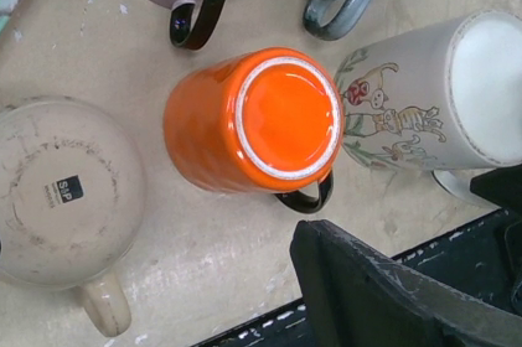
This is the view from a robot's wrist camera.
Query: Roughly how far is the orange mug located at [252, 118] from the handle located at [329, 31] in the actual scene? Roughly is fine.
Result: about 12 cm
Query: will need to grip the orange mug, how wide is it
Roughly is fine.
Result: about 11 cm
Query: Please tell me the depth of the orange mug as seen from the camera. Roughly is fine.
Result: about 29 cm
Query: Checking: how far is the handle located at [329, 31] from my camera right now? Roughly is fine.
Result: about 37 cm
